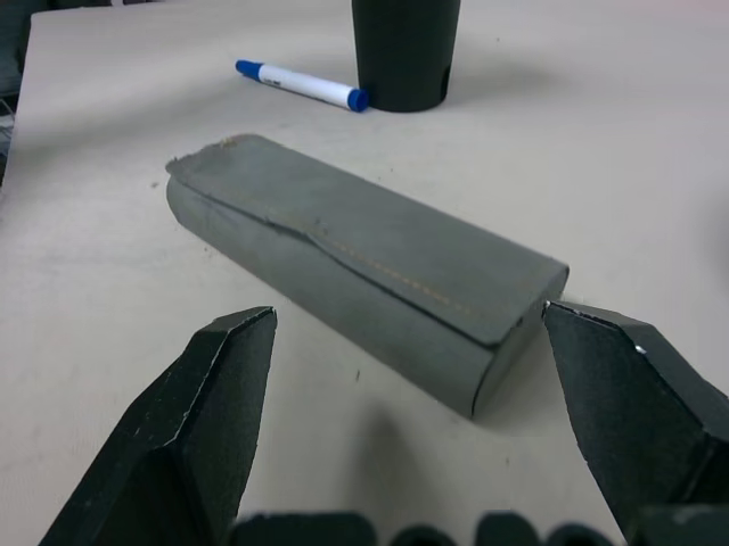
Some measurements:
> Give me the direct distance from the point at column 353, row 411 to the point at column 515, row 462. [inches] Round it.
About 2 inches.
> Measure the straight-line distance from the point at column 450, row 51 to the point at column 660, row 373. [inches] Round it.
About 10 inches.
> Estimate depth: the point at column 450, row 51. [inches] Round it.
About 11 inches.
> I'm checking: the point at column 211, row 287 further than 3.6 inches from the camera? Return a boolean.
True
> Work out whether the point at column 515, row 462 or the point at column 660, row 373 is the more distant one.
The point at column 515, row 462.
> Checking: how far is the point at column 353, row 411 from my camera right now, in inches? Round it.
About 5 inches.
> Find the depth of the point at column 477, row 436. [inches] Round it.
About 5 inches.
